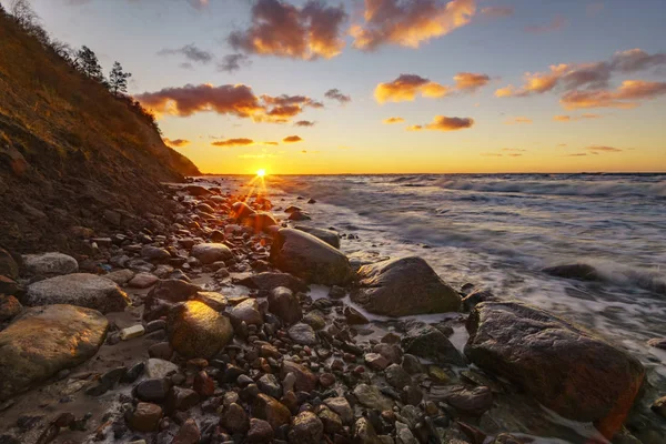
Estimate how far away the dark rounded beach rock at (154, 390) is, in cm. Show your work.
Edges: (133, 390), (169, 390)
Physical size ≈ 24.7 cm
Apparent size = 169 - 133 = 36 px
Focal length ≈ 310 px
Distance = focal length · physical size / apparent size = 310 · 24.7 / 36 = 212.7 cm
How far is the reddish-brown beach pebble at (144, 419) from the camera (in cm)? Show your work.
Edges: (126, 417), (162, 417)
Physical size ≈ 21.6 cm
Apparent size = 162 - 126 = 36 px
Distance = focal length · physical size / apparent size = 310 · 21.6 / 36 = 186.0 cm
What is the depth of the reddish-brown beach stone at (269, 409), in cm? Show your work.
Edges: (254, 400), (289, 422)
Physical size ≈ 28.3 cm
Apparent size = √((289 - 254)² + (422 - 400)²) = 41 px
Distance = focal length · physical size / apparent size = 310 · 28.3 / 41 = 214.0 cm
